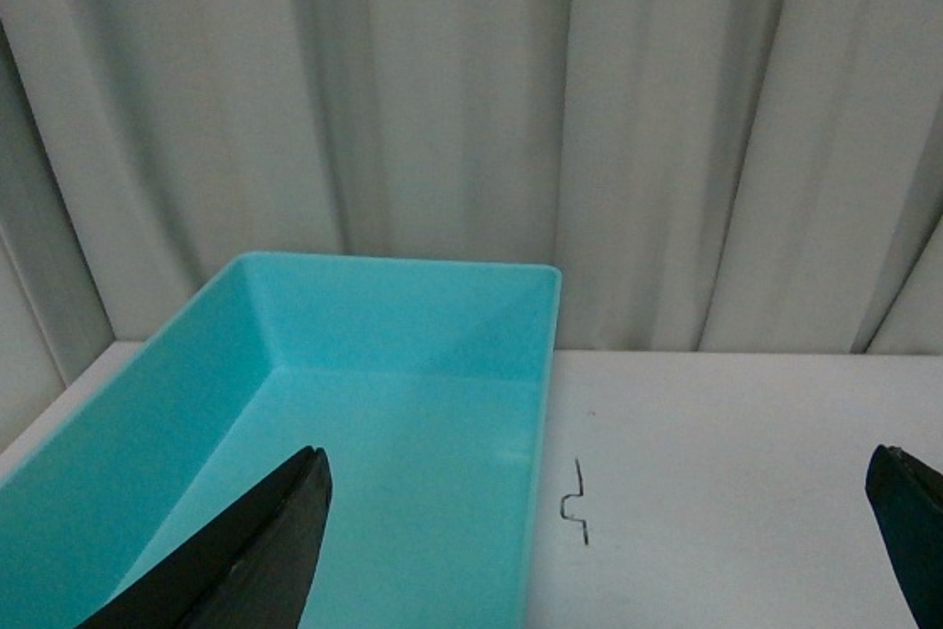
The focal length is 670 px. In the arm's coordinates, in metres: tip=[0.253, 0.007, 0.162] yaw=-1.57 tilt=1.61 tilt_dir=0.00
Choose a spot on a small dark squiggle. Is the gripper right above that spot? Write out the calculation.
Small dark squiggle: at (565, 498)
Going straight down, the gripper lands: below the image
Gap right in the image ≈ 0.022 m
Gap up in the image ≈ 0.255 m
Image right, in the arm's axes = (cos(yaw), sin(yaw)) = (cos(-1.57), sin(-1.57)) = (0.001, -1.000)
Image up, in the arm's axes = (-sin(yaw), cos(yaw)) = (1.000, 0.001)
Move = gap right × image right + gap up × image up = 0.022 × (0.001, -1.000) + 0.255 × (1.000, 0.001) = (0.255, -0.022) m
Target = tip + move = (0.253, 0.007) + (0.255, -0.022) = (0.508, -0.015) m
Length of the move = √(0.255² + (-0.022)²) = 0.256 m
Lined up (within 0.02 m)? 0.256 ≥ 0.02, so no
